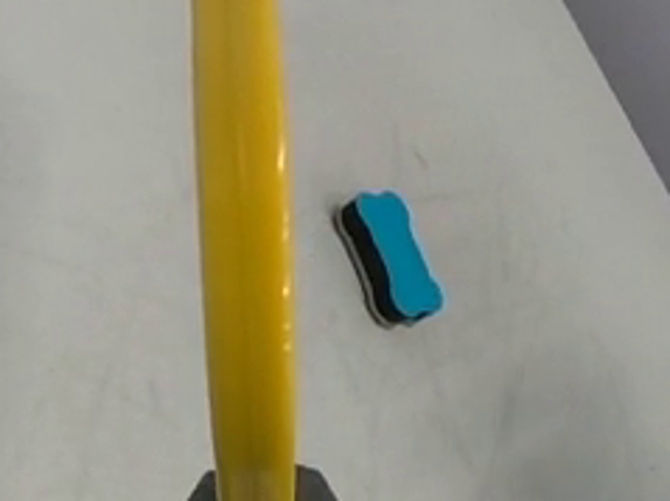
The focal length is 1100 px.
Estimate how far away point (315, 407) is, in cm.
52.7
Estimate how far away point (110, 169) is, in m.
0.503
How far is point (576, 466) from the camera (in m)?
0.645
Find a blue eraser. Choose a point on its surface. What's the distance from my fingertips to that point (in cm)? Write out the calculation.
Where the fingertips would meet: at (267, 488), depth: about 14.9 cm
Blue eraser: at (374, 225), depth: about 57.7 cm
Forward = object depth - fingertip depth = 57.7 - 14.9 = 42.8 cm
Right of the fingertips: about 5.1 cm
Down from the fingertips: about -8.9 cm
Distance = sqrt(forward^2 + right^2 + down^2) = sqrt(42.8^2 + 5.1^2 + (-8.9)^2) = 44.0 cm
